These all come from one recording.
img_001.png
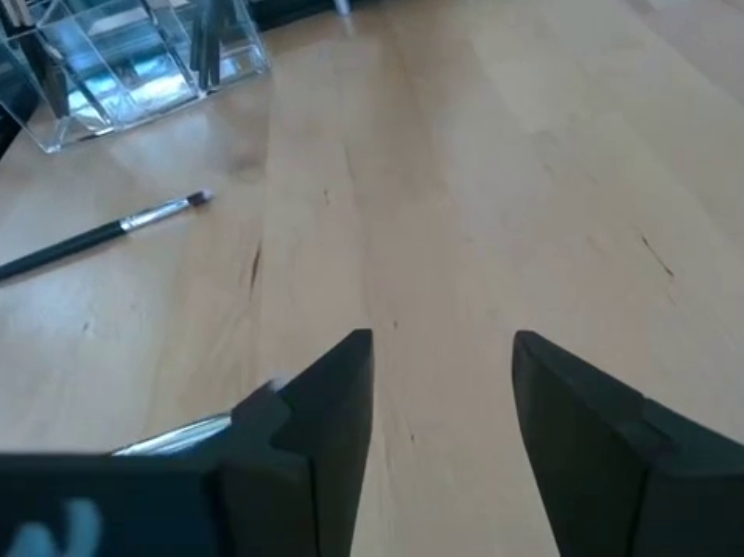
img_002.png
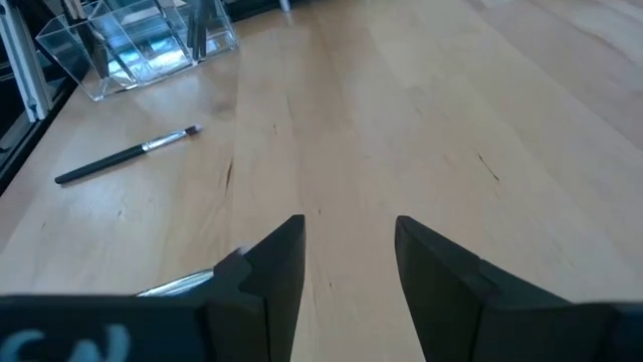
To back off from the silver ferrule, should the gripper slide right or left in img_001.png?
Right.
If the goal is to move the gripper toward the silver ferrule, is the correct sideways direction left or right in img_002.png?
Left.
